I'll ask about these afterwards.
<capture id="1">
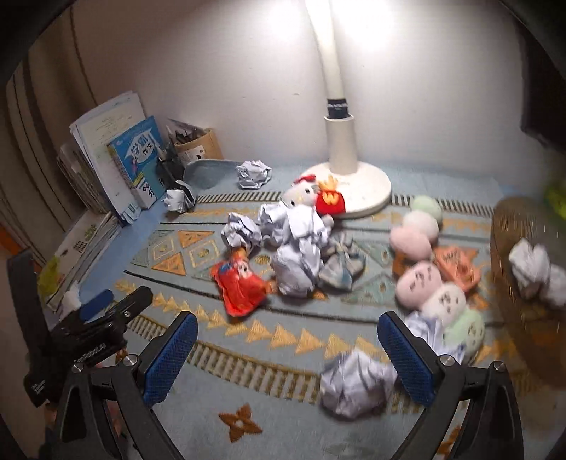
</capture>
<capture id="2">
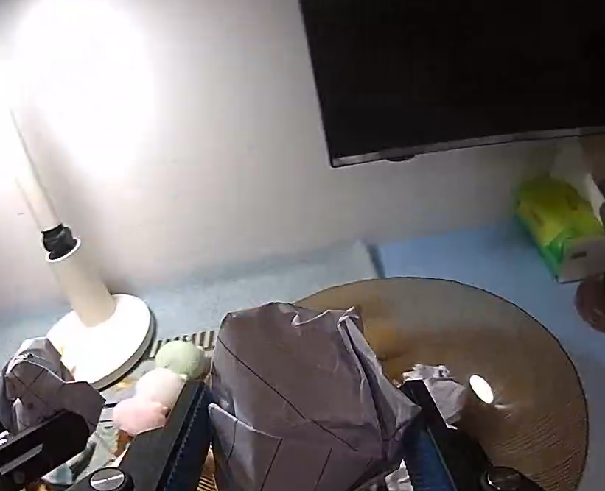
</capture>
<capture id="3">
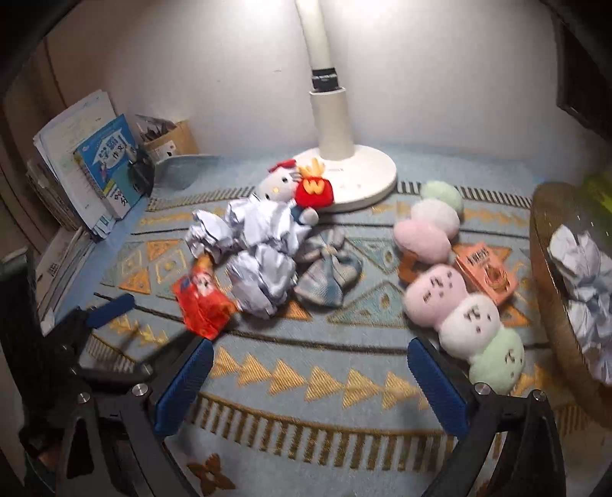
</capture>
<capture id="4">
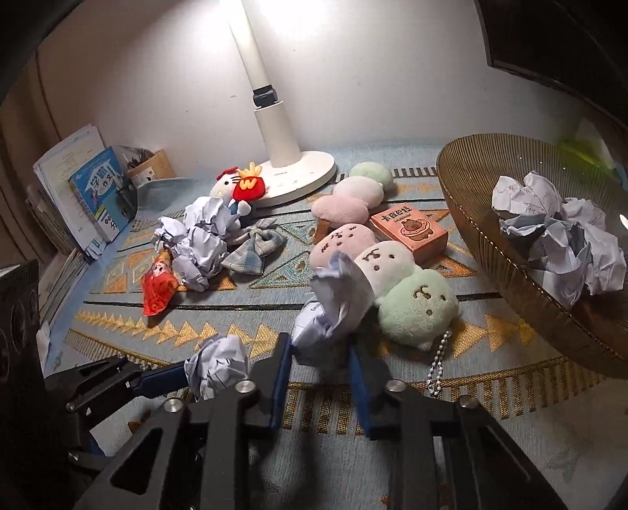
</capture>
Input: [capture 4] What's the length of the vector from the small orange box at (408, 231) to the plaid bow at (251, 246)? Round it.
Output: Approximately 13 centimeters.
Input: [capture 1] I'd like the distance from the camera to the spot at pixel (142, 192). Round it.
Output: 44 centimeters or so.
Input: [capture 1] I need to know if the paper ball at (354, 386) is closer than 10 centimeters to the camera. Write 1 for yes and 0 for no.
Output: 0
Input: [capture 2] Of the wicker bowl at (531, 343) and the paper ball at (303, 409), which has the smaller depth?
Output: The paper ball is the nearer one.
